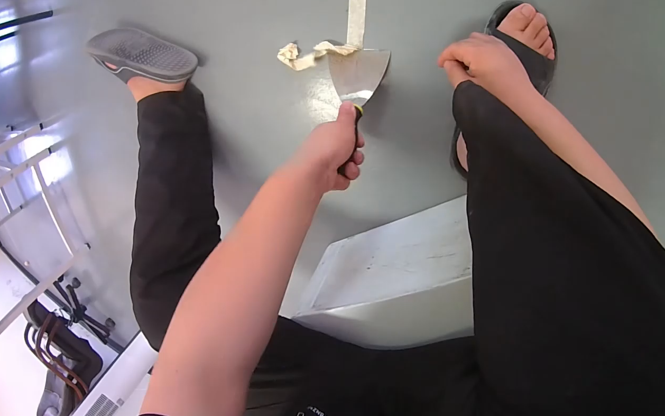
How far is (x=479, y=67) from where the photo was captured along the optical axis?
290 mm

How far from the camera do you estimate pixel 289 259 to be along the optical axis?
320 mm

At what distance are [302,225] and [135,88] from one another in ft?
1.514

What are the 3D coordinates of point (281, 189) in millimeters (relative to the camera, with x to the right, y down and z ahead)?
(-51, -19, 325)

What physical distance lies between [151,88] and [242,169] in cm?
24.2

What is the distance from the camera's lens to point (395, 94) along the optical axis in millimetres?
474

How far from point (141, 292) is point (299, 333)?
0.266 metres

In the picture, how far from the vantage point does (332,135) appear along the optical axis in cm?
38.1

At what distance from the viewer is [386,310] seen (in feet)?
1.378

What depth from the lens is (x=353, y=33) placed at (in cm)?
43.1

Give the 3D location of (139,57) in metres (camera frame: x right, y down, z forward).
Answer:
(-0.349, -0.273, 0.469)

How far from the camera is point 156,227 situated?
482 millimetres

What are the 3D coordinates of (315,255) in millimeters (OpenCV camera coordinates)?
(-35, 98, 665)

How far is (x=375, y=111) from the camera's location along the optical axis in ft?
1.660

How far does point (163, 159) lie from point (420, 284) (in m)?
0.458

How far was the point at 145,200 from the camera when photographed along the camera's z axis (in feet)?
1.633
